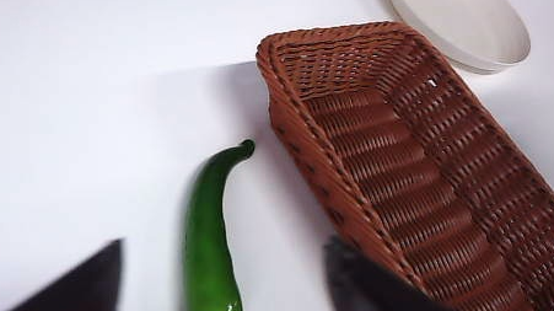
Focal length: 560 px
Looking through the gripper camera, what's the vertical distance between the gripper's aim line and the green chili pepper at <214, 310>? Tell me briefly. -> Roughly 12 centimetres down.
The basket at <419, 180>: still ahead of the fingertips after they advance 20 centimetres in the direction they face? Reply YES or NO. -> YES
Q: lateral offset of the basket at <419, 180> from the end effector's fingertips. Tell me briefly. -> For the basket at <419, 180>: 16 centimetres right.
Depth reading at the green chili pepper? Tell me briefly. -> Looks like 30 centimetres.
